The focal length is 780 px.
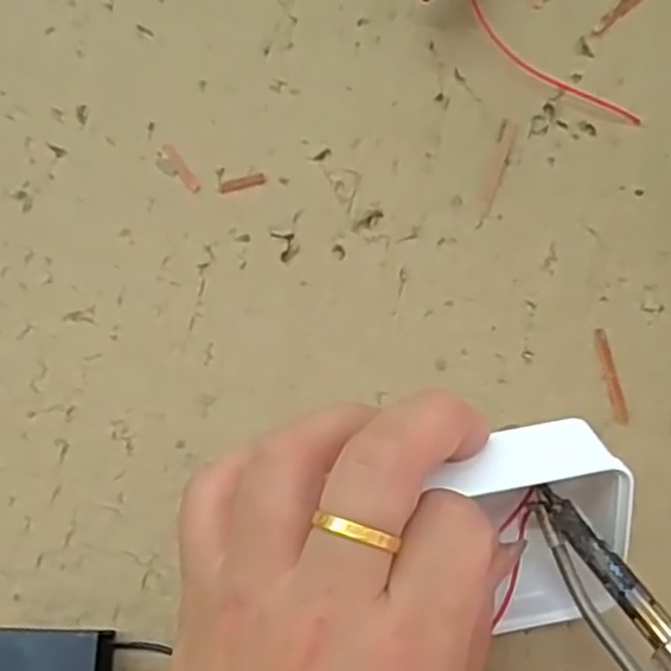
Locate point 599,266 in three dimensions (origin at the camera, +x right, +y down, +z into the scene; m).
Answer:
(0.088, -0.023, 0.261)

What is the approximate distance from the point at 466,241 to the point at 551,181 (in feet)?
0.123

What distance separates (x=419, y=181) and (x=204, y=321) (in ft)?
0.284

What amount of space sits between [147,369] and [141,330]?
1.4 centimetres

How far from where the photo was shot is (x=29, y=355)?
25.4cm

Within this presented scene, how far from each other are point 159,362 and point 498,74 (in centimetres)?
15.5

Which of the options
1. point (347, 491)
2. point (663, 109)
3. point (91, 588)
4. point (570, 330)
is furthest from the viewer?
point (663, 109)

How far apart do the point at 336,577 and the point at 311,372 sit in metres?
0.102

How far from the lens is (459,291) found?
259 mm

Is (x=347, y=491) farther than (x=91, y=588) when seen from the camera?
No

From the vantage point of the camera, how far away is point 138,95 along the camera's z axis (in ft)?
0.935

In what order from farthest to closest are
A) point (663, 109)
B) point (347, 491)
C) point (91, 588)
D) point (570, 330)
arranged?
point (663, 109) > point (570, 330) > point (91, 588) > point (347, 491)

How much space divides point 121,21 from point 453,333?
6.38 inches

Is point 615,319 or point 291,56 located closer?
point 615,319

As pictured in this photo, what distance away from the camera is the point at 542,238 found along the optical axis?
26.4 centimetres

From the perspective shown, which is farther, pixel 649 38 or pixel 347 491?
pixel 649 38

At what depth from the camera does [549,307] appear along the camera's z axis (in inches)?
10.09

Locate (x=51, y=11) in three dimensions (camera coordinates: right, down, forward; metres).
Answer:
(-0.098, -0.111, 0.297)

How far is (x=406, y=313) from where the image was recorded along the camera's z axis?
0.257 metres

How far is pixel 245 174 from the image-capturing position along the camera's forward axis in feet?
0.902

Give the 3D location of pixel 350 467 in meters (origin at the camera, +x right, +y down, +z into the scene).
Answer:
(0.003, 0.028, 0.161)

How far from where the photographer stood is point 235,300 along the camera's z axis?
0.259 meters

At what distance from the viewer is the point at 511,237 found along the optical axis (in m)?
0.265
